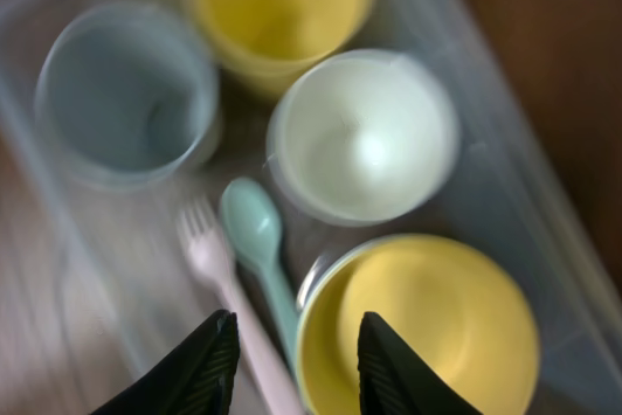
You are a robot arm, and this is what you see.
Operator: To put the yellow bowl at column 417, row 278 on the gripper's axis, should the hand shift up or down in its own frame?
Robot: down
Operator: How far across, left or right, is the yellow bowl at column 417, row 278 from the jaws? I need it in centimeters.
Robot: right 7.5 cm
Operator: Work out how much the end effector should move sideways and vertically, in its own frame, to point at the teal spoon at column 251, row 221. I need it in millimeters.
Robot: left 29 mm / down 45 mm
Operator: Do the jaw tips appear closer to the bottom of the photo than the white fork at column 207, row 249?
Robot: yes
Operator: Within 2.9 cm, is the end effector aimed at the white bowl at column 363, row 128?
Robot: no
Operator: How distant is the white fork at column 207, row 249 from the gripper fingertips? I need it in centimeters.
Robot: 16.8 cm
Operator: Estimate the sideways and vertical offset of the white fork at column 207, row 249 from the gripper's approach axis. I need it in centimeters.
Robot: left 5.8 cm / down 6.2 cm
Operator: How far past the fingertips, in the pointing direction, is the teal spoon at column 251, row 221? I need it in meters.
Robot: 0.153 m
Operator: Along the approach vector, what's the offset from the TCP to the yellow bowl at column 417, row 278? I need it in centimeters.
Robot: 11.9 cm
